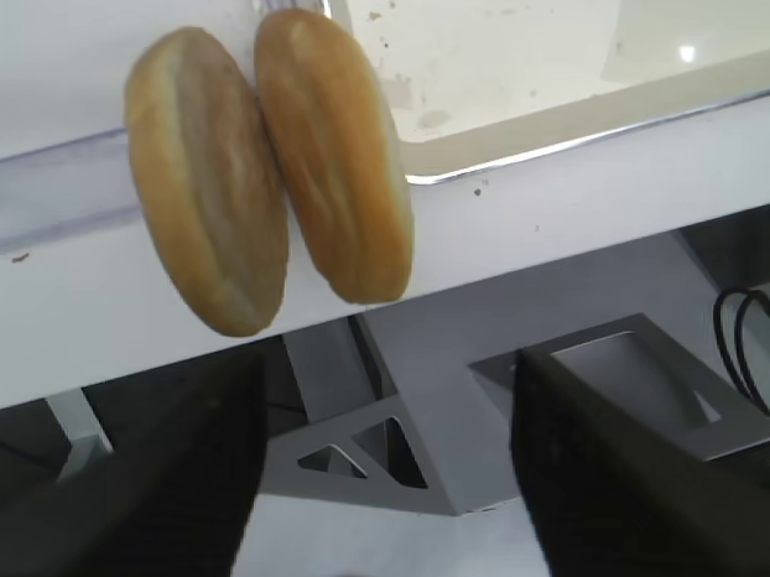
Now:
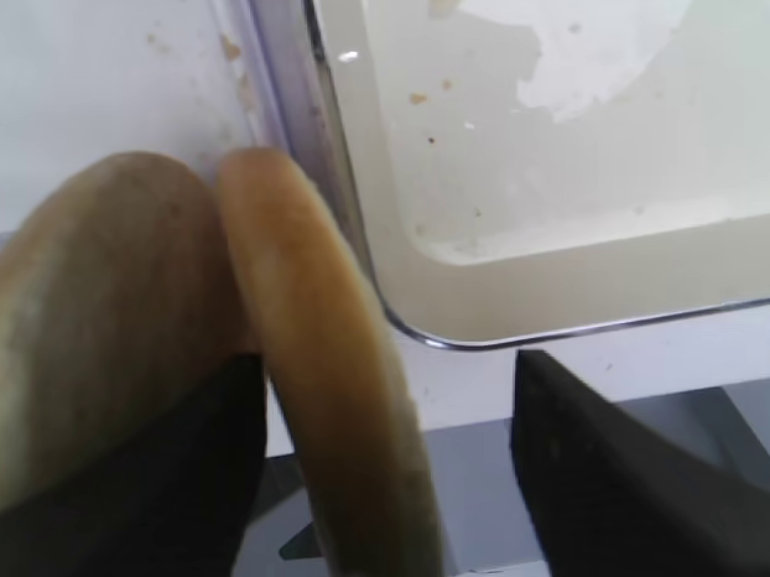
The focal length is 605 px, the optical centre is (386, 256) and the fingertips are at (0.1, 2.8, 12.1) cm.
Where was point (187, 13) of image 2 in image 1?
out of view
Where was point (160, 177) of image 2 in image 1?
[213, 47]
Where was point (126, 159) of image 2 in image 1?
[193, 30]
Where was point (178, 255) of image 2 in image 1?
[232, 98]
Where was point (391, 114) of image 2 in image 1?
[359, 28]
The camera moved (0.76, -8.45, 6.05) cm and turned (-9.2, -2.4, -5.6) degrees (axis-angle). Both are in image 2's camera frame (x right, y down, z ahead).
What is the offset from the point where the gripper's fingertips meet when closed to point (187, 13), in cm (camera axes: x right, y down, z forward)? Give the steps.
In image 1: out of view, so can't triangulate
Estimated depth ≈ 13.3 cm
Right of the camera = (x - centre x) · depth / focal length = (187 - 386) · 13.3 / 605 = -4.4 cm
Down from the camera = (y - centre y) · depth / focal length = (13 - 256) · 13.3 / 605 = -5.3 cm
Offset = (right, down, depth) - fingertips = (-4.4, -5.3, 13.3) - (0.1, 2.8, 12.1) = (-4.5, -8.1, 1.2) cm
Between the fingers? no
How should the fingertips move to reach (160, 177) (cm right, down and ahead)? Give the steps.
In image 1: (213, 47)
Lens distortion: small
With the camera's turn undone = (213, 47) rotated by (9.2, 2.4, 5.6) degrees = (256, -82)
Parallax in y = -82 - 177 = -259 px
Pixels from centre = -82 - 256 = -338 px
Depth = (focal length · move down - pixels from centre · move ahead) / parallax = (605 · (-8.45) - (-338) · 6.05) / (-259) = (-5112.25 - (-2044.9)) / (-259) = -3067.35 / (-259) = 11.8 cm
Right of the camera = (x - centre x) · depth / focal length = (160 - 386) · 11.8 / 605 = -4.4 cm
Down from the camera = (y - centre y) · depth / focal length = (177 - 256) · 11.8 / 605 = -1.5 cm
Offset = (right, down, depth) - fingertips = (-4.4, -1.5, 11.8) - (0.1, 2.8, 12.1) = (-4.5, -4.3, -0.3) cm
Between the fingers? no
